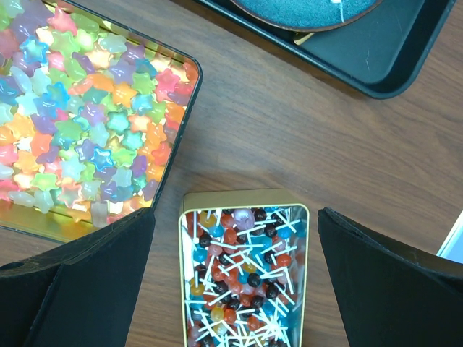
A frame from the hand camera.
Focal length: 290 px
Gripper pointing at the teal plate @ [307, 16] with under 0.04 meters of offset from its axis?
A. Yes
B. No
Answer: B
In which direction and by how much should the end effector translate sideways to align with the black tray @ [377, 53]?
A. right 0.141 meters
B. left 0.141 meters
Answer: A
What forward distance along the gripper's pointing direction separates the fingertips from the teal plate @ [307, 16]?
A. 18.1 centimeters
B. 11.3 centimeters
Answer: A
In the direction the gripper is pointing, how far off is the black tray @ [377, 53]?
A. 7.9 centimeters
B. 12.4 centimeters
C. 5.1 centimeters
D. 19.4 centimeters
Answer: D
